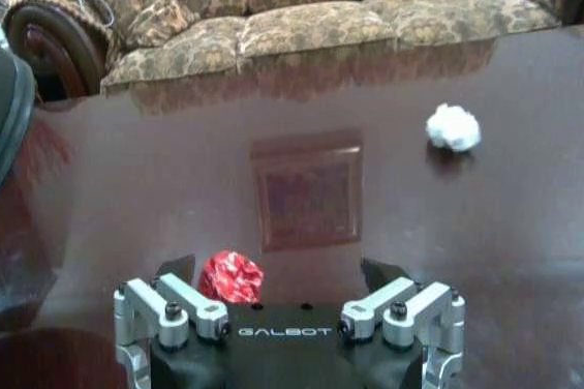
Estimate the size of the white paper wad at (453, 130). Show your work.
Actual span ≈ 5.9 cm
Edges: (449, 149), (459, 105)
Span in pixels = √((459 - 449)² + (149 - 105)²) = 45 px
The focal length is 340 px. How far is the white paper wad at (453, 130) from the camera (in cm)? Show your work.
Distance from the camera = focal length × actual span / span in pixels = 340 × 5.9 / 45 = 44.6 cm
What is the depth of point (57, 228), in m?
0.46
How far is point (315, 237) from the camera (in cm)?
38.0
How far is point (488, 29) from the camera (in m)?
1.08
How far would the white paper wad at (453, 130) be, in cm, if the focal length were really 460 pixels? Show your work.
Distance from the camera = focal length × actual span / span in pixels = 460 × 5.9 / 45 = 60.3 cm
